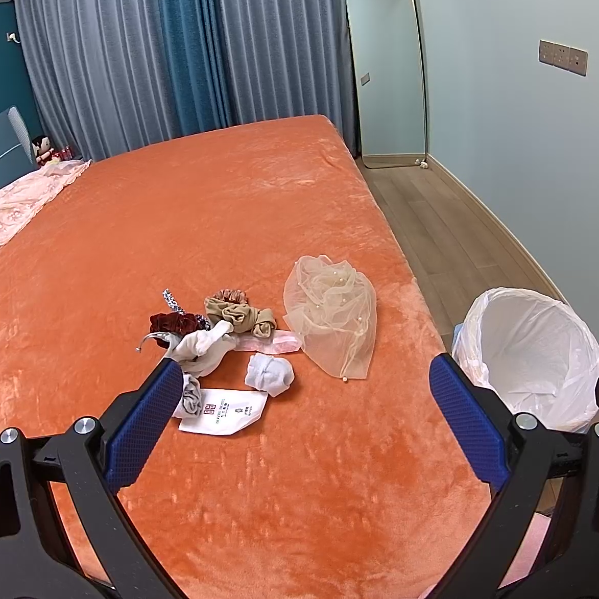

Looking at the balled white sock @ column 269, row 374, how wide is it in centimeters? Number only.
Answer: 5.8
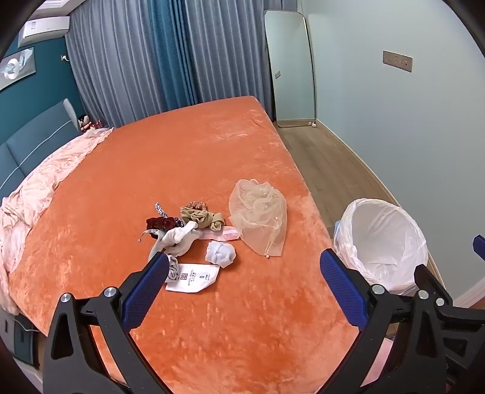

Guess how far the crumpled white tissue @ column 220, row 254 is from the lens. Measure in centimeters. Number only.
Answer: 34.7
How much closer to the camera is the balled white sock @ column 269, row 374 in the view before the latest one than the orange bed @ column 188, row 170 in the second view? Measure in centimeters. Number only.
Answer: 30.0
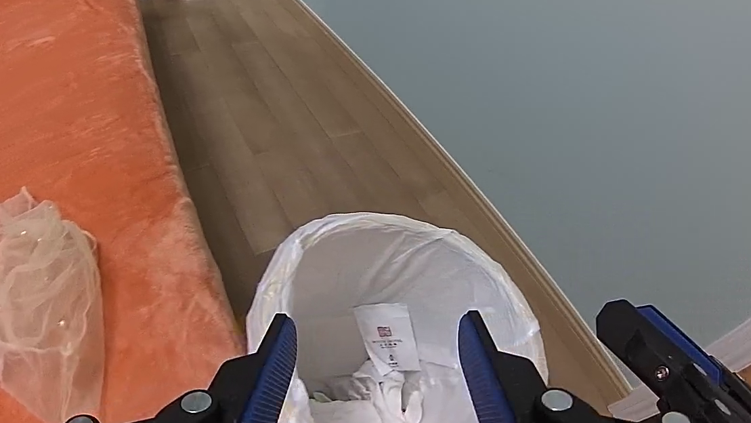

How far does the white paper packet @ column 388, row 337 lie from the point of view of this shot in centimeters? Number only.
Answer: 49.4
